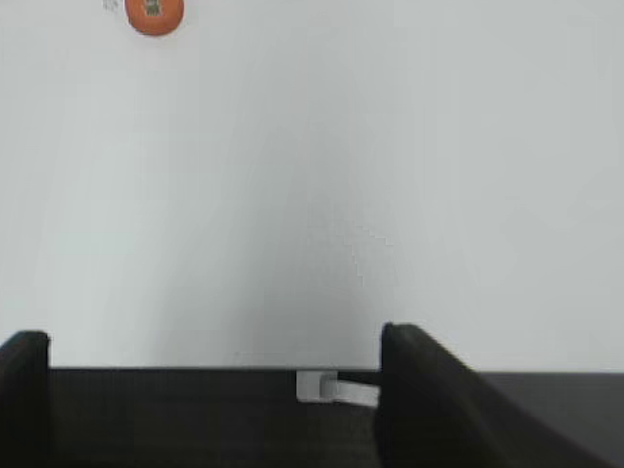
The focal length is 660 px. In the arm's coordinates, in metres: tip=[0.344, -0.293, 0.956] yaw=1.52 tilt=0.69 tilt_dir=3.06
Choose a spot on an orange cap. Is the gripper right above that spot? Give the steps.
Orange cap: at (153, 0)
Going straight down, the gripper lands at: (194, 413)
Error right in the image ≈ -0.024 m
Error up in the image ≈ 0.194 m
Image right, in the arm's axes = (cos(yaw), sin(yaw)) = (cos(1.52), sin(1.52)) = (0.051, 0.999)
Image up, in the arm's axes = (-sin(yaw), cos(yaw)) = (-0.999, 0.051)
Move = error right × image right + error up × image up = -0.024 × (0.051, 0.999) + 0.194 × (-0.999, 0.051) = (-0.195, -0.014) m
Goal = tip + move = (0.344, -0.293) + (-0.195, -0.014) = (0.149, -0.307) m
Length of the move = √((-0.195)² + (-0.014)²) = 0.196 m
Lined up (within 0.02 m)? 0.196 ≥ 0.02, so no
